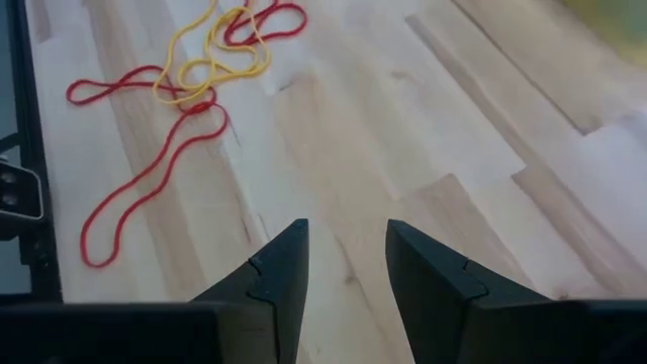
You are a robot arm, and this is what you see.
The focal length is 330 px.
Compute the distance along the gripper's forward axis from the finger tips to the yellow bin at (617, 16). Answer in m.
0.180 meters
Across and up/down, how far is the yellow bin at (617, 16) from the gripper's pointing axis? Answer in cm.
right by 21.2 centimeters and up by 8.5 centimeters
